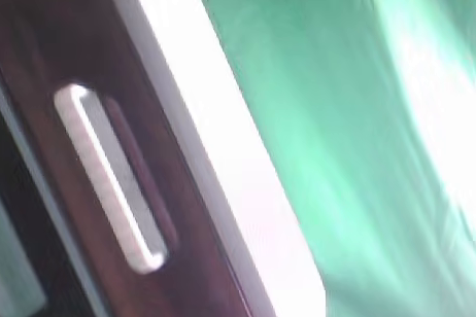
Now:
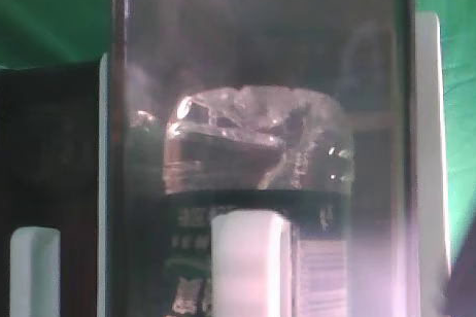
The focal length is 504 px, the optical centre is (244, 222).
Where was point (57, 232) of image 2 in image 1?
out of view
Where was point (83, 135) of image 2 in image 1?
out of view
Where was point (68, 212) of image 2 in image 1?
out of view
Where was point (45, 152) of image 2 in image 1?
out of view
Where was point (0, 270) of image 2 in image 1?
out of view
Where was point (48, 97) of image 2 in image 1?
out of view
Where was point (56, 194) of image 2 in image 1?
out of view
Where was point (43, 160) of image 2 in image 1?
out of view
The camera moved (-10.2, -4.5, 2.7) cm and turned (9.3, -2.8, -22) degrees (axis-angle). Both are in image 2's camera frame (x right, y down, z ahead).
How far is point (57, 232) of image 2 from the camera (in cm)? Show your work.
In image 1: out of view, so can't triangulate
Estimated depth ≈ 31.8 cm
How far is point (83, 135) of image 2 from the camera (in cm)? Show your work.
In image 1: out of view, so can't triangulate
Estimated depth ≈ 32.5 cm
